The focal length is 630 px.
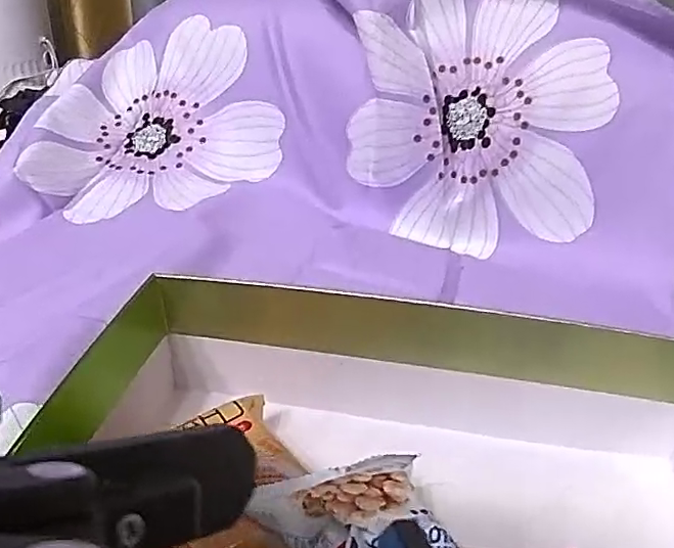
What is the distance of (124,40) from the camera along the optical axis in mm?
605

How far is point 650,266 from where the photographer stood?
16.80 inches

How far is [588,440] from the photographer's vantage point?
28.0 centimetres

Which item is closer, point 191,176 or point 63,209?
point 63,209

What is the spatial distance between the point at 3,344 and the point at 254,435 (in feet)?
0.614

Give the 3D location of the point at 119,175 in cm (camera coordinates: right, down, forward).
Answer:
(-19.1, -9.3, 53.7)

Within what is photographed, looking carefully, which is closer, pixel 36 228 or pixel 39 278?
pixel 39 278

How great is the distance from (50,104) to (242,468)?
1.806ft

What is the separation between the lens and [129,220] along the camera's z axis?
0.475 m

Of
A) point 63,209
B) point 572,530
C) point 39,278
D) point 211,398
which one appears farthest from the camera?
point 63,209

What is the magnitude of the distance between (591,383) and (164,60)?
0.484 m

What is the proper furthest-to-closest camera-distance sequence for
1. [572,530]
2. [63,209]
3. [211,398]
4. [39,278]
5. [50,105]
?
[50,105] > [63,209] > [39,278] > [211,398] > [572,530]

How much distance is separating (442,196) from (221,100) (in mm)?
218

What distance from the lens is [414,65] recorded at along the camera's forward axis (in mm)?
462

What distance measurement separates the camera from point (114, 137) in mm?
564

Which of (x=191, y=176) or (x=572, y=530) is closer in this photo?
(x=572, y=530)

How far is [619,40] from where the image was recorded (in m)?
0.424

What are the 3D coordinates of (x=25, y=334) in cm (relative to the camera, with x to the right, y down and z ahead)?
(-18.6, 3.3, 34.3)

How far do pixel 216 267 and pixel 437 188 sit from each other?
0.612 ft

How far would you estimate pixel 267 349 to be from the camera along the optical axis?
292mm

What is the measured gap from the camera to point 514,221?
0.478 m

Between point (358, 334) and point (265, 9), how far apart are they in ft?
1.231

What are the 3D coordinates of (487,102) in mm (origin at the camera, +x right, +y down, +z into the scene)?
(118, -132, 462)
